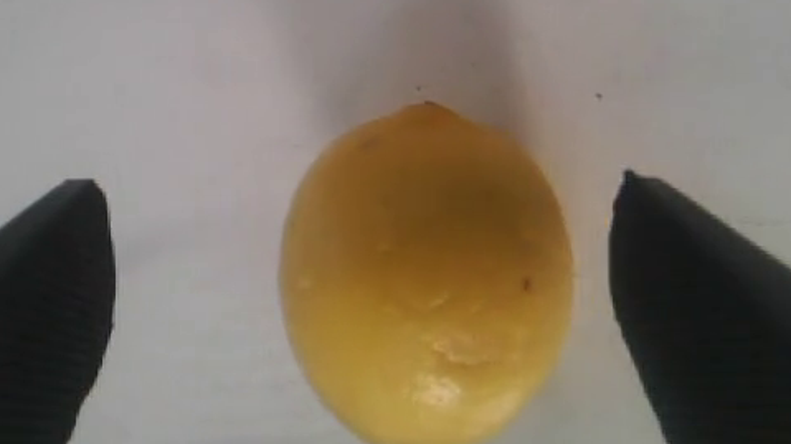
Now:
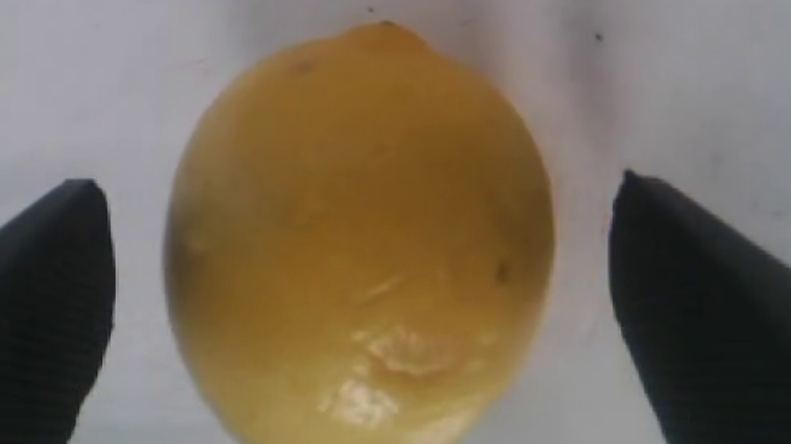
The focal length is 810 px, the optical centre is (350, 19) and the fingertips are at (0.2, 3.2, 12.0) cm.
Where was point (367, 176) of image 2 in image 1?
[416, 220]
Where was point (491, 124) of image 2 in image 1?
[513, 175]
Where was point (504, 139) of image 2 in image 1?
[523, 186]
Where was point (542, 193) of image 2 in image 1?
[557, 226]
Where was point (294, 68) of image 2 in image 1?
[361, 145]
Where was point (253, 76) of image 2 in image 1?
[332, 154]
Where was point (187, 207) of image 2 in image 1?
[293, 255]
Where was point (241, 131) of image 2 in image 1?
[326, 195]
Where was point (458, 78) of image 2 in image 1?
[480, 143]
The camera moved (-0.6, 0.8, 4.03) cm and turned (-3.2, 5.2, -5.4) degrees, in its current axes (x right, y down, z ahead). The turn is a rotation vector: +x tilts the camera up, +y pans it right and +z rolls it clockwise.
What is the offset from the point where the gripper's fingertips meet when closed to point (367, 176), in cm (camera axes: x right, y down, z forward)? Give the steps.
Same point in image 1: (416, 220)
Lens distortion: small
Without the rotation = (416, 220) rotated by (3.2, -5.2, 5.4) degrees = (325, 174)
Disparity in x = 325 - 367 = -42 px
Pixels from centre = 325 - 350 = -25 px
Depth = (focal length * move right - pixels from centre * move ahead) / disparity = (810 * (-0.6) - (-25) * 4.03) / (-42) = (-486 - (-100.75)) / (-42) = -385.25 / (-42) = 9.2 cm
Right of the camera = (x - centre x) * depth / focal length = (367 - 350) * 9.2 / 810 = 0.2 cm
Down from the camera = (y - centre y) * depth / focal length = (176 - 19) * 9.2 / 810 = 1.8 cm
From the fingertips = (right, down, depth) - fingertips = (0.2, 1.8, 9.2) - (0.2, 3.2, 12.0) = (0.0, -1.4, -2.8) cm
Is that point where the fingertips would close? no
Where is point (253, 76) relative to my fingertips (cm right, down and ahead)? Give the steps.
Same point in image 1: (332, 154)
Lens distortion: small
Without the rotation = (332, 154) rotated by (3.2, -5.2, 5.4) degrees = (248, 103)
Disparity in y = 103 - 76 = 27 px
Pixels from centre = 103 - 19 = 84 px
Depth = (focal length * move down - pixels from centre * move ahead) / disparity = (810 * 0.8 - 84 * 4.03) / 27 = (648 - 338.52) / 27 = 309.48 / 27 = 11.5 cm
Right of the camera = (x - centre x) * depth / focal length = (253 - 350) * 11.5 / 810 = -1.4 cm
Down from the camera = (y - centre y) * depth / focal length = (76 - 19) * 11.5 / 810 = 0.8 cm
From the fingertips = (right, down, depth) - fingertips = (-1.4, 0.8, 11.5) - (0.2, 3.2, 12.0) = (-1.6, -2.4, -0.5) cm
Is that point where the fingertips would close? no
